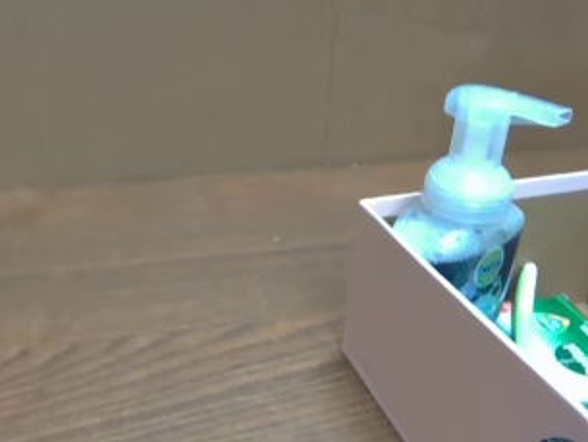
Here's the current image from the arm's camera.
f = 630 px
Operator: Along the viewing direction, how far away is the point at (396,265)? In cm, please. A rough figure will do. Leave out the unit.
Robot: 31
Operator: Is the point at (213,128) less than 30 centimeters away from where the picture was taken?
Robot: no
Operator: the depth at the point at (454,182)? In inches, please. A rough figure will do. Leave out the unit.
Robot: 12
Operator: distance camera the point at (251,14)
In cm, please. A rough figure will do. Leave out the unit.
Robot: 56
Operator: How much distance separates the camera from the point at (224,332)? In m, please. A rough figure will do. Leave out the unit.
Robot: 0.40
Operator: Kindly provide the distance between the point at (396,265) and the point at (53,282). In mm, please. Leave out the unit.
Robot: 259
